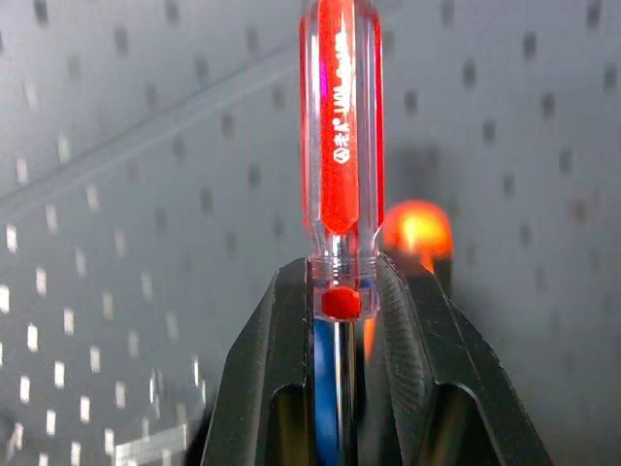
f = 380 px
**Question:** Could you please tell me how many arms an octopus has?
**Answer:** An octopus has eight arms.

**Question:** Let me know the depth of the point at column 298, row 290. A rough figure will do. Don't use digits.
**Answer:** Eight centimetres.

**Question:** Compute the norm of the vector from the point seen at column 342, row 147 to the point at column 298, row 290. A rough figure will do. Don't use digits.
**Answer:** Four centimetres.

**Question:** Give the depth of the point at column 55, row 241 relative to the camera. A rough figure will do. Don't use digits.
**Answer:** Sixteen centimetres.

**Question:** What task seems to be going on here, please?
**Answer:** Gripping or handling a screwdriver

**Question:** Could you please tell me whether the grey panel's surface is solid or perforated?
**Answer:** Perforated with small slots

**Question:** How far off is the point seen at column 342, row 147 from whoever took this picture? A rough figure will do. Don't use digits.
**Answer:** Ten centimetres.

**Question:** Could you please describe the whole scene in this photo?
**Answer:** A screwdriver with a clear and red handle is positioned between two dark gripper fingers. Behind it is a grey surface with rows of small slots, along with a blurry orange object and something blue.

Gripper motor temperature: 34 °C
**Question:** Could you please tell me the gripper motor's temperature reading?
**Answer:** The gripper motor temperature reads 34 °C.

